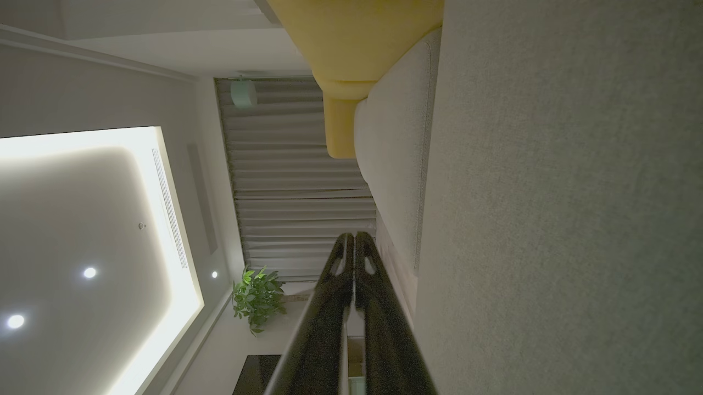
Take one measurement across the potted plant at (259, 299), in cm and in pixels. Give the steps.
Real size: about 63.0 cm
Opposite edges: (232, 302), (283, 297)
Size in the image = sqrt((283 - 232)^2 + (302 - 297)^2) = 51 px
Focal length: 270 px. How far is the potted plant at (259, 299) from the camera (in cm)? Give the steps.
Distance = focal length * real size / size in the image = 270 * 63.0 / 51 = 333.5 cm
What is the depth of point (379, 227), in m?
3.68
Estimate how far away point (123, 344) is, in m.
2.35
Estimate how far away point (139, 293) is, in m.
2.57
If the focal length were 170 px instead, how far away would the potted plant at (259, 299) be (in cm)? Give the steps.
Distance = focal length * real size / size in the image = 170 * 63.0 / 51 = 210.0 cm
